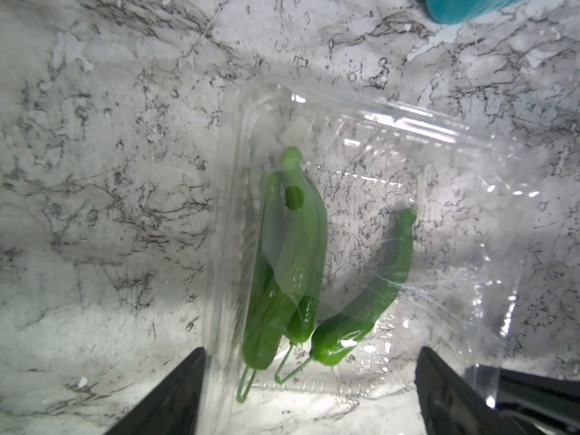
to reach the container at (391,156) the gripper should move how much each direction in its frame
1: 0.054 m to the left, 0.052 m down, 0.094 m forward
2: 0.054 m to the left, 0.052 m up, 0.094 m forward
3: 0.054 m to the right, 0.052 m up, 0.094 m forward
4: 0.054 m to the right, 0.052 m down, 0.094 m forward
3

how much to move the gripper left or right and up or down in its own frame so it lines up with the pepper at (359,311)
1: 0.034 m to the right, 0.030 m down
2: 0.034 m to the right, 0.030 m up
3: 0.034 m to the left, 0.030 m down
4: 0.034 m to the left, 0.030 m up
1

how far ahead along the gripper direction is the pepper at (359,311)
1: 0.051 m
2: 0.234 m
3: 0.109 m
1

